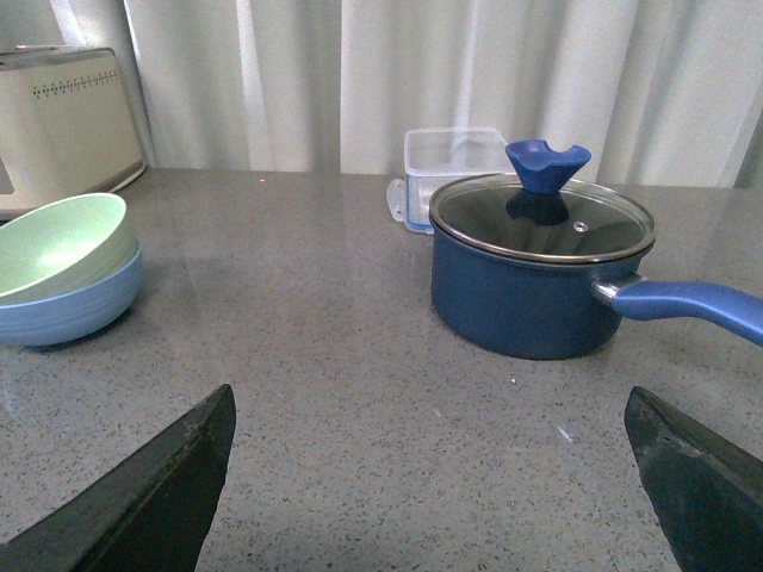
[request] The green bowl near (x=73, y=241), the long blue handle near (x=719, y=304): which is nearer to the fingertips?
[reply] the long blue handle
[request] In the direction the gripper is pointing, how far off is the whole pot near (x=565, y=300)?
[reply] roughly 19 cm
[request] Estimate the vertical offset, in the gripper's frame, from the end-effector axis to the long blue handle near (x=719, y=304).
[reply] 6 cm down
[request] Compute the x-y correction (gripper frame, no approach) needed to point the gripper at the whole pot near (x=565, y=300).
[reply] 11 cm to the right, 9 cm down
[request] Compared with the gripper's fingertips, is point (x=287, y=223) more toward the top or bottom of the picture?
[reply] top
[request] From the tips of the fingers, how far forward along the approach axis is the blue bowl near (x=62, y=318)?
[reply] roughly 20 cm
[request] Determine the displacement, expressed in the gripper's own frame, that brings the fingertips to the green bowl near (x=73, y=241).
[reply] 28 cm to the left, 10 cm down, 30 cm forward
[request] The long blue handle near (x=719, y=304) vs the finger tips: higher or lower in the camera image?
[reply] higher
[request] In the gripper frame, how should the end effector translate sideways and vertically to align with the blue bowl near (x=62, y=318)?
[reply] 24 cm to the left, 11 cm down
